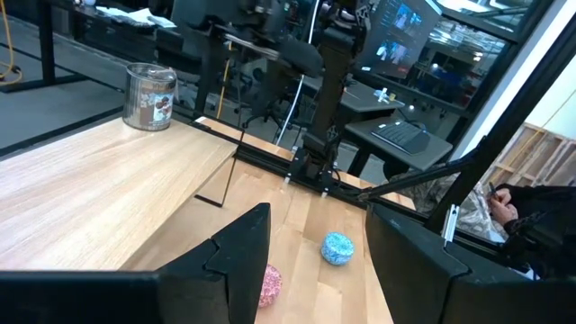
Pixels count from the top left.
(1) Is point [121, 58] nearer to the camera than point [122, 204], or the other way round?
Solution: Point [122, 204]
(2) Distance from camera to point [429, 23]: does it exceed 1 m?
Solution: Yes
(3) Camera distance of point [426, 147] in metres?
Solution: About 1.27 m
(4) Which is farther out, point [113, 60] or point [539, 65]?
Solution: Point [113, 60]
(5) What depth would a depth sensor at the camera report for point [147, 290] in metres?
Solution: About 0.04 m
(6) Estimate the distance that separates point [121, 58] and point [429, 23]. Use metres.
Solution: About 3.47 m
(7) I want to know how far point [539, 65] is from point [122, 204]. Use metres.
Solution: About 0.78 m
